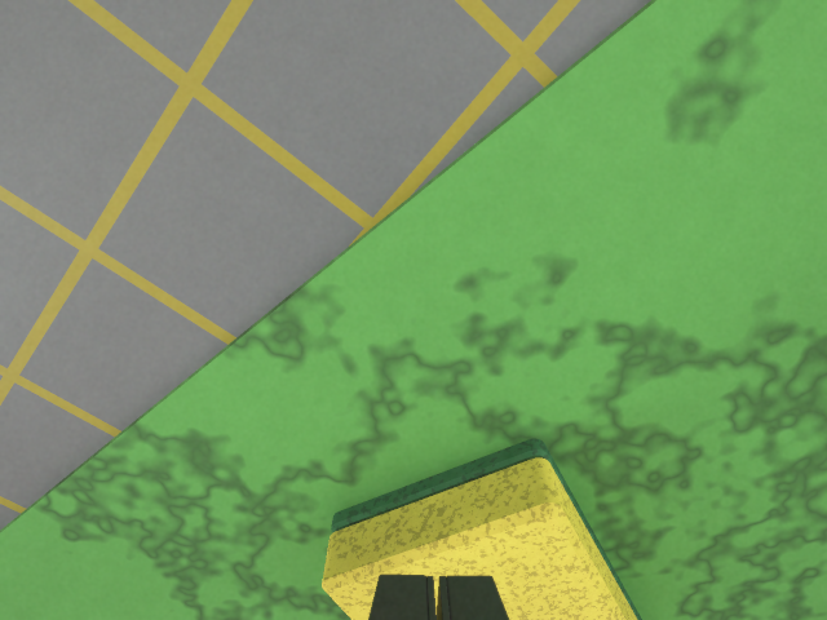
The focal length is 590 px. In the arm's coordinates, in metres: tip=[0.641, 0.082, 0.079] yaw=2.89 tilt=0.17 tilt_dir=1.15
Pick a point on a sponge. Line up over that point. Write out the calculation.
Sponge: pixel (481, 535)
Where the gripper would land: (431, 447)
Error right in the image ≈ 0.011 m
Error up in the image ≈ -0.004 m
Image right, in the arm's axes = (cos(yaw), sin(yaw)) = (cos(2.89), sin(2.89)) = (-0.969, 0.249)
Image up, in the arm's axes = (-sin(yaw), cos(yaw)) = (-0.249, -0.969)
Move = error right * image right + error up * image up = 0.011 * (-0.969, 0.249) + (-0.004) * (-0.249, -0.969) = (-0.010, 0.007) m
Target = tip + move = (0.641, 0.082) + (-0.010, 0.007) = (0.631, 0.089) m
Length of the move = sqrt((-0.010)^2 + 0.007^2) = 0.012 m
Lined up before the move (within 0.02 m)? 0.012 < 0.02, so yes
